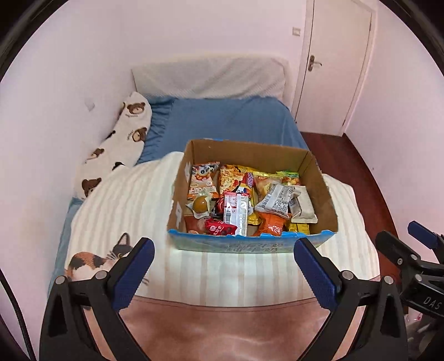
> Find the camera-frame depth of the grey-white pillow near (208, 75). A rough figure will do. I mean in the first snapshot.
1.35 meters
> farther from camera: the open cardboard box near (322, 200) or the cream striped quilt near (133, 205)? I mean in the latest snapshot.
the cream striped quilt
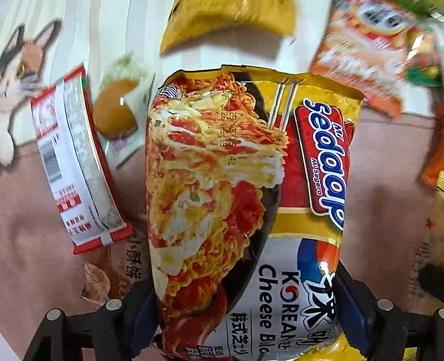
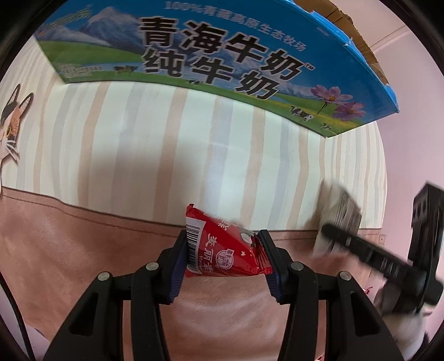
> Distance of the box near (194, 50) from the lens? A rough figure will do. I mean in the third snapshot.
0.09 meters
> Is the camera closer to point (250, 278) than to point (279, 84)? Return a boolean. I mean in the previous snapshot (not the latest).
true
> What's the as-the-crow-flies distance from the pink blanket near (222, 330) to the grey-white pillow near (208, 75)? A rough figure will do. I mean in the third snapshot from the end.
1.78 meters
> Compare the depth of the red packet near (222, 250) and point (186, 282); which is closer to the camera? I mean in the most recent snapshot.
the red packet near (222, 250)
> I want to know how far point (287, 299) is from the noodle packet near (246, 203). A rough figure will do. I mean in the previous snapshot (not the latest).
0.04 meters
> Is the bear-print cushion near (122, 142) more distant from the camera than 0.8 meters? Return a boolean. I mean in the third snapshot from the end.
true
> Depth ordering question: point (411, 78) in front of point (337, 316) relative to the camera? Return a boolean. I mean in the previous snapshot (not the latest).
false
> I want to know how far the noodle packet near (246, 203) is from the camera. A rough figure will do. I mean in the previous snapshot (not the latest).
0.08 meters
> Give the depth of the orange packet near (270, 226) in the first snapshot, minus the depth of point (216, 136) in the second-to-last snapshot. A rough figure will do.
0.25 meters
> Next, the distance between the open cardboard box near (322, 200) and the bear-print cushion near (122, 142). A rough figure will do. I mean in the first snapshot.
1.27 meters
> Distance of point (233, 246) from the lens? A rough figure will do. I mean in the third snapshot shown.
0.10 meters
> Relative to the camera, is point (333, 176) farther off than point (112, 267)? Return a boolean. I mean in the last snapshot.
true
